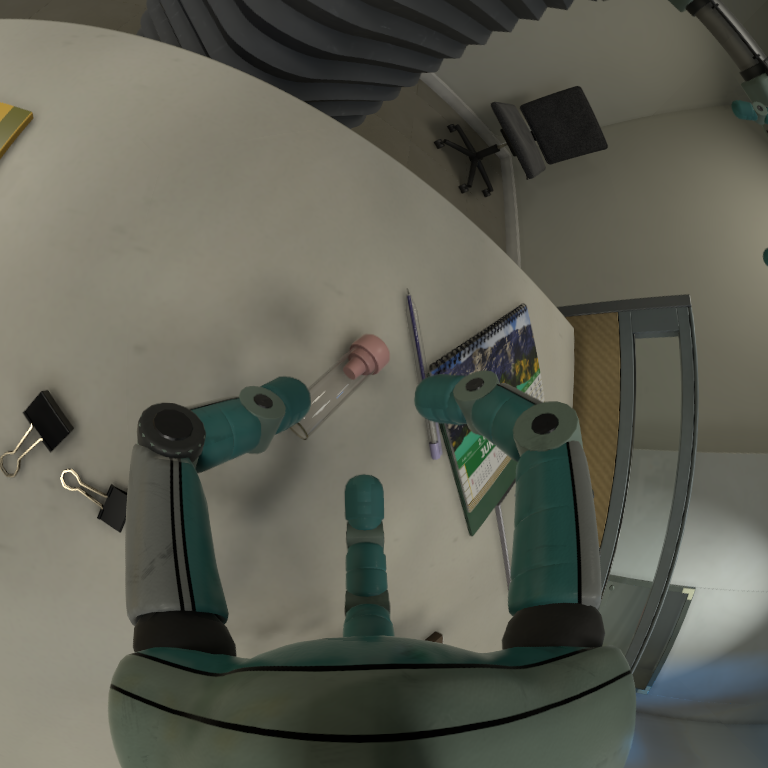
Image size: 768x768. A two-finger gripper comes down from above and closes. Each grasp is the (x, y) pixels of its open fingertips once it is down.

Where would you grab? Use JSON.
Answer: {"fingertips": [[352, 320], [359, 394]]}

